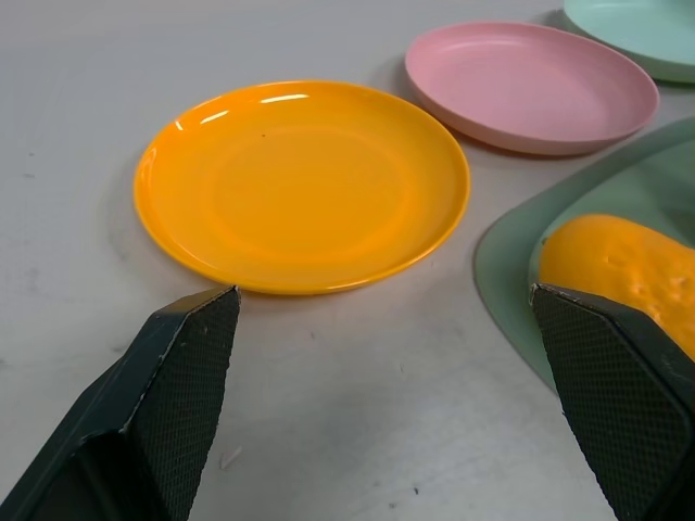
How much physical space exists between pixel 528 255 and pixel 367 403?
12.2 cm

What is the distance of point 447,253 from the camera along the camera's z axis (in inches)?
9.30

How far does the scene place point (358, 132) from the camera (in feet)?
0.985

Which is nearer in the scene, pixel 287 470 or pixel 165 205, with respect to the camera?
pixel 287 470

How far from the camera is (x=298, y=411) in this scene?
0.589ft

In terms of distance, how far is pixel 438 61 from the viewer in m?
0.363

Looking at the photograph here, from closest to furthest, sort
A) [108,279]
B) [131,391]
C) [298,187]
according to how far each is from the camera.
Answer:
[131,391], [108,279], [298,187]

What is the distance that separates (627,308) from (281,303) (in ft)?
0.526

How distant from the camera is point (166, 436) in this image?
65mm

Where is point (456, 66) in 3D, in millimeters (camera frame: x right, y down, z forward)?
(93, -167, 361)

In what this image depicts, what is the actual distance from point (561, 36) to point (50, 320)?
1.456 feet

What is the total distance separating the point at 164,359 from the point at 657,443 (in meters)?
0.075

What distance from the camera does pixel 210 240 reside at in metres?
0.233

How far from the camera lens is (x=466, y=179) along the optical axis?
0.822 ft

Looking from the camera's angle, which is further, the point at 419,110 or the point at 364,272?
the point at 419,110

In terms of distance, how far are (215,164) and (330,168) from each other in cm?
7.4

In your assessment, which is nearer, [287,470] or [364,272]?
[287,470]

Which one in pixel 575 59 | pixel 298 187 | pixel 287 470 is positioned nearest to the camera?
pixel 287 470

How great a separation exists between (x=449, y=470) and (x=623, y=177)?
0.731ft

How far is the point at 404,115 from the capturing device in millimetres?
296

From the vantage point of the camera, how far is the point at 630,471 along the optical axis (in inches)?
2.69

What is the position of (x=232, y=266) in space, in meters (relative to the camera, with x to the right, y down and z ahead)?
(-0.059, 0.002, 0.222)

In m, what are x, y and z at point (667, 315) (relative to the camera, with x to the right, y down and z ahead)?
(0.119, 0.020, 0.157)
